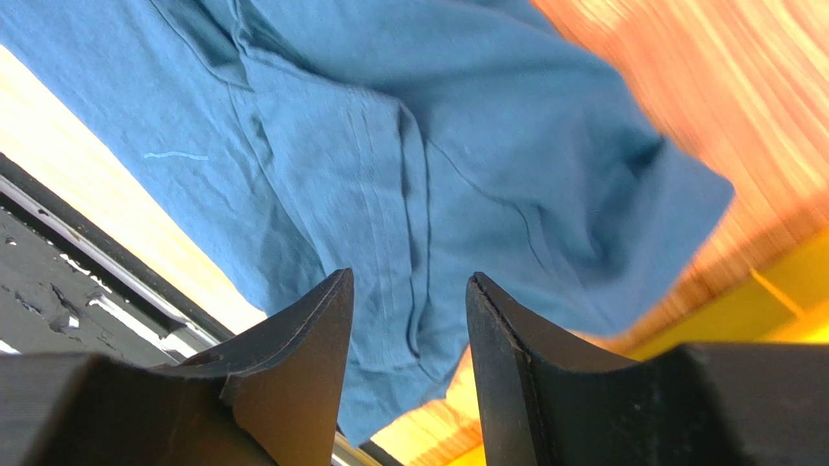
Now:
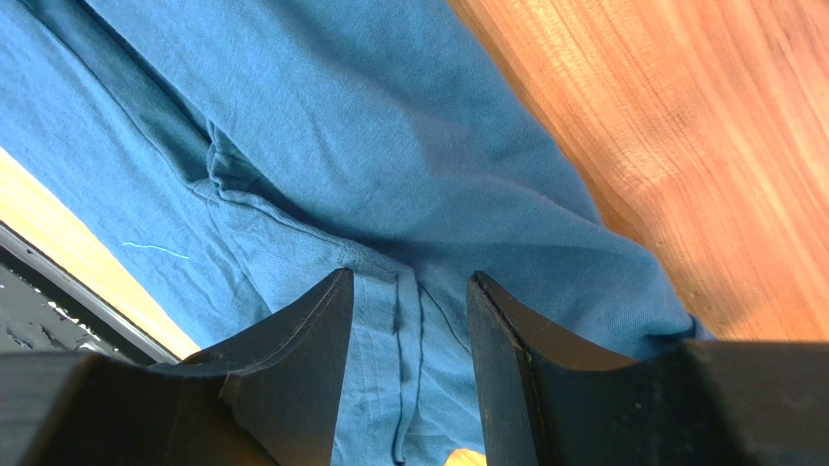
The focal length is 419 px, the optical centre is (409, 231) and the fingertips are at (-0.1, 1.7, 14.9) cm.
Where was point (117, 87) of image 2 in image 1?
out of view
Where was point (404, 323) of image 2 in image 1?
[411, 187]
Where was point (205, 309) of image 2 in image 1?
[223, 212]
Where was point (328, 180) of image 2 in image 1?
[340, 29]
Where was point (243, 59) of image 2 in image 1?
out of view
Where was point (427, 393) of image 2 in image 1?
[436, 277]
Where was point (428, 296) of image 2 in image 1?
[433, 146]
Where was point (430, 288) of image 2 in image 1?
[434, 137]
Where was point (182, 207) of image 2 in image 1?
[204, 100]
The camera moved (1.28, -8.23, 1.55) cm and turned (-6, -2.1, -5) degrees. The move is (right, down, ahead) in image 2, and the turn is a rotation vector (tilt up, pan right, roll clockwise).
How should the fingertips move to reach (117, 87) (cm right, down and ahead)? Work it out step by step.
Same point in image 1: out of view, so can't triangulate
Estimated depth ≈ 14.8 cm
Right of the camera = (x - centre x) * depth / focal length = (117 - 409) * 14.8 / 419 = -10.3 cm
Down from the camera = (y - centre y) * depth / focal length = (87 - 231) * 14.8 / 419 = -5.1 cm
From the fingertips = (right, down, depth) - fingertips = (-10.3, -5.1, 14.8) - (-0.1, 1.7, 14.9) = (-10.2, -6.8, -0.1) cm
Between the fingers? no
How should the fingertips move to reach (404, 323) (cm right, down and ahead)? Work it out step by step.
Same point in image 1: (411, 187)
Lens distortion: small
With the camera's turn undone = (411, 187) rotated by (6, 2.1, 5) degrees = (432, 143)
Shift in y = 143 - 323 = -180 px
Pixels from centre = 143 - 231 = -88 px
Depth = (focal length * move down - pixels from centre * move ahead) / shift = (419 * (-8.23) - (-88) * 1.55) / (-180) = (-3448.37 - (-136.4)) / (-180) = -3311.97 / (-180) = 18.4 cm
Right of the camera = (x - centre x) * depth / focal length = (404 - 409) * 18.4 / 419 = -0.2 cm
Down from the camera = (y - centre y) * depth / focal length = (323 - 231) * 18.4 / 419 = 4.0 cm
From the fingertips = (right, down, depth) - fingertips = (-0.2, 4.0, 18.4) - (-0.1, 1.7, 14.9) = (-0.1, 2.3, 3.5) cm
Between the fingers? no
